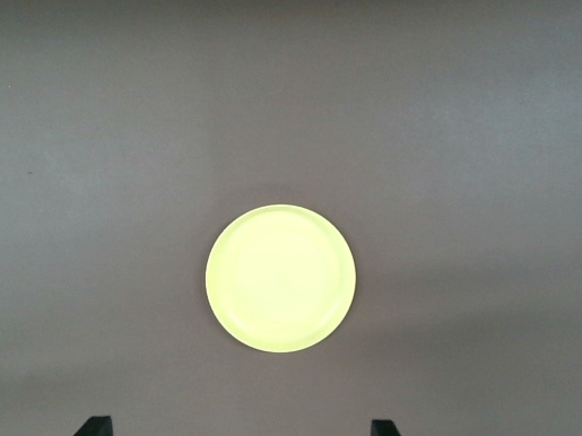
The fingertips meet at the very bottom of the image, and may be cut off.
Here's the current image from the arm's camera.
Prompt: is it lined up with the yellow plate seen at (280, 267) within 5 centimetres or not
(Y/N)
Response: Y

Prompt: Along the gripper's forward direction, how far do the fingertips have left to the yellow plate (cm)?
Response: 38.7 centimetres

